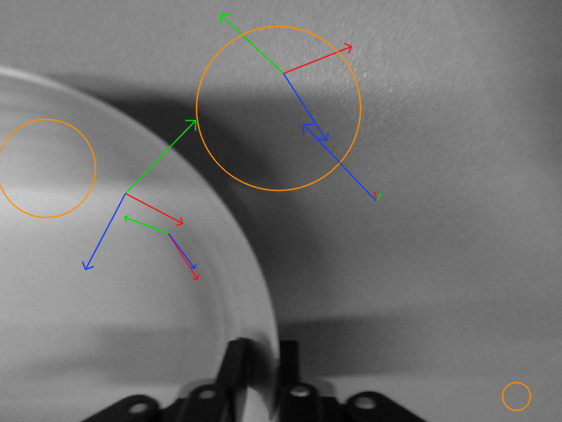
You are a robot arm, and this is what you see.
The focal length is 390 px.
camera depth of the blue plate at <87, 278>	151 millimeters
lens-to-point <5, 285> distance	151 millimeters
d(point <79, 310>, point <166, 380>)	45 millimeters
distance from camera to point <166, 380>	160 millimeters
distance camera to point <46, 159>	137 millimeters
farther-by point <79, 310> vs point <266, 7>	24 millimeters
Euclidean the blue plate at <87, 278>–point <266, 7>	120 millimeters
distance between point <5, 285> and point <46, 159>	55 millimeters
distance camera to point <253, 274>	136 millimeters
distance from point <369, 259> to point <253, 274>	48 millimeters
